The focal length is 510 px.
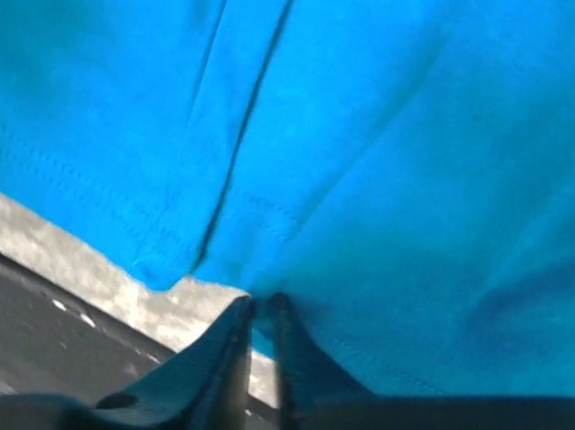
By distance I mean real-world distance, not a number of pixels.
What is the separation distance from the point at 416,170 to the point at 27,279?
0.446 ft

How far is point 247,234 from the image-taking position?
0.14 metres

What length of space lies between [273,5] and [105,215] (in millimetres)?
74

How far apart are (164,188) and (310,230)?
0.133ft

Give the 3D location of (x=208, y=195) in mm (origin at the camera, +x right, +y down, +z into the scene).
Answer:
(-21, -5, 132)

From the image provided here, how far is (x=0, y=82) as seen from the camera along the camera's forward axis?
0.13 meters

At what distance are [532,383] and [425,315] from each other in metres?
0.04

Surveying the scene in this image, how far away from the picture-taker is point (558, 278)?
0.12m

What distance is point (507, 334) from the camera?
0.428 feet

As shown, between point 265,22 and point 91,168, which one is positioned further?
point 91,168

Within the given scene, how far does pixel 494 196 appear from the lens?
117 millimetres

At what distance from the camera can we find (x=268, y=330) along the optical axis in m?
0.15

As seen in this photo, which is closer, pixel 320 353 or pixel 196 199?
pixel 320 353

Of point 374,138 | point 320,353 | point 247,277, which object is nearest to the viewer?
point 320,353

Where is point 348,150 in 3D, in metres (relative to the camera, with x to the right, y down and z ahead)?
(0.015, -0.015, 0.122)

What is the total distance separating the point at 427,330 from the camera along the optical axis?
0.14 m

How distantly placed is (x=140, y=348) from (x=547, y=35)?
152 mm

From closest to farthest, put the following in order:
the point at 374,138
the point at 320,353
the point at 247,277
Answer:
the point at 320,353 → the point at 374,138 → the point at 247,277

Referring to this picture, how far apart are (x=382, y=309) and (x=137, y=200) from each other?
0.242 feet

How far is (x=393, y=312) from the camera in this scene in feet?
0.45

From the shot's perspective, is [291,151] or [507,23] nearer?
[507,23]

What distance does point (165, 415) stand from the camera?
0.207ft

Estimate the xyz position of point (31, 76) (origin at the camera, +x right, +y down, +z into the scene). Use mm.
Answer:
(-66, -36, 131)
